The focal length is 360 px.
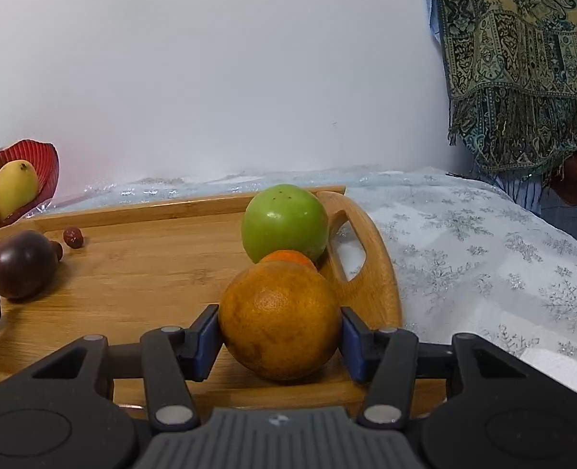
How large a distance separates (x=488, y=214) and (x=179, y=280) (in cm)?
32.2

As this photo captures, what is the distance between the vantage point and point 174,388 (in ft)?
0.220

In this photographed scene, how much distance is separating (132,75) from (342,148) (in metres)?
0.423

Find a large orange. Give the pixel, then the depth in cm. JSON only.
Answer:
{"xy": [280, 323], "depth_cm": 11.3}

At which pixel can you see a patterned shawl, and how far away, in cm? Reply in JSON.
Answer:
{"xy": [534, 41], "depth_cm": 47.2}

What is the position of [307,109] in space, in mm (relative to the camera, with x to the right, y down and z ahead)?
(35, -228, 626)

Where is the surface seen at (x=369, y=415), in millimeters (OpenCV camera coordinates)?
(15, 34, 59)

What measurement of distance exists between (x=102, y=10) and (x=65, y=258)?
52.7 cm

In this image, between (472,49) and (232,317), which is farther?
(472,49)

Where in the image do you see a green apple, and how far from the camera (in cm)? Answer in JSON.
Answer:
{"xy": [284, 223], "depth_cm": 21.6}

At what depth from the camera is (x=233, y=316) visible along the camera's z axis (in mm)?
119

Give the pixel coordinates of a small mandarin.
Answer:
(288, 258)

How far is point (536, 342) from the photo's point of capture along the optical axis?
0.164m

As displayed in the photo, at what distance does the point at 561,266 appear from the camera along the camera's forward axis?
23.5cm

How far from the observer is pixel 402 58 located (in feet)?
1.945

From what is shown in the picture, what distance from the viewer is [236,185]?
0.497 metres

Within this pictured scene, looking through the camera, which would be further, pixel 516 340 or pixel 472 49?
pixel 472 49

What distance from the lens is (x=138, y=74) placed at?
576 millimetres

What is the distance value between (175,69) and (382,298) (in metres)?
0.587

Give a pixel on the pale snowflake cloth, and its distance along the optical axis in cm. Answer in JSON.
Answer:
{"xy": [500, 256], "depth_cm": 25.5}

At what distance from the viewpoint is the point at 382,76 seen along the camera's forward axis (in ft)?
1.989

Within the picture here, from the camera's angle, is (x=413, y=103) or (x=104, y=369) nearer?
(x=104, y=369)
